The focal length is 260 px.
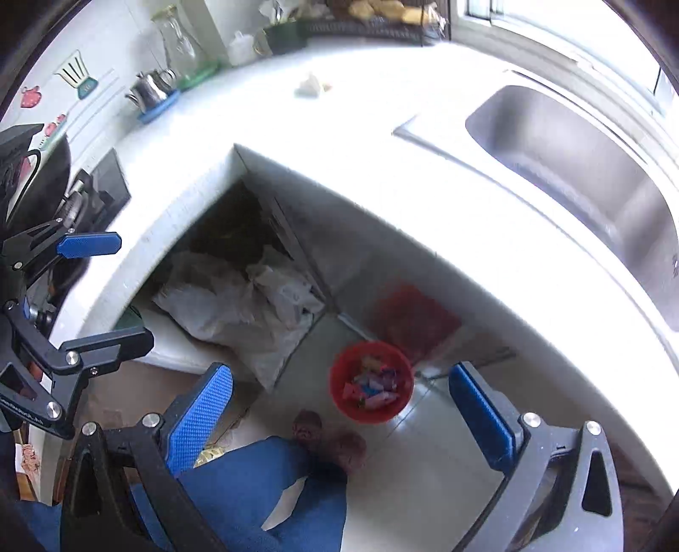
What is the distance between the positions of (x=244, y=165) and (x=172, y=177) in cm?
9.7

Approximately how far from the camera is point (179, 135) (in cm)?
29.1

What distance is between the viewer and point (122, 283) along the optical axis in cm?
20.9

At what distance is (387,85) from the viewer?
242 mm

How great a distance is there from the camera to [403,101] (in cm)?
21.8

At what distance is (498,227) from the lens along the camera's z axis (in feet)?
0.480

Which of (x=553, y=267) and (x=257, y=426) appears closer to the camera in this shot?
(x=553, y=267)

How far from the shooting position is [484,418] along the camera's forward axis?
7.4 centimetres

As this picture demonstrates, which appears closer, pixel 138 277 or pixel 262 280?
pixel 138 277

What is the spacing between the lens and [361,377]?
729 millimetres

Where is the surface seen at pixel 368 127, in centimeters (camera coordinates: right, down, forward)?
(2.4, -14.6, 20.1)

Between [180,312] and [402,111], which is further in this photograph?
[180,312]

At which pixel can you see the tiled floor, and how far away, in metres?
(424, 467), 0.676 metres

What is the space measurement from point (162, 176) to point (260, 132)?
0.149m

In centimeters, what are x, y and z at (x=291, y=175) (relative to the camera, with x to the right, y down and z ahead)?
(-4.3, -9.5, 19.8)

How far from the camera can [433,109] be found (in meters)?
0.208

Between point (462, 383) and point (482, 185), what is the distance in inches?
5.77

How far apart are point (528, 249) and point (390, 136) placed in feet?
0.476
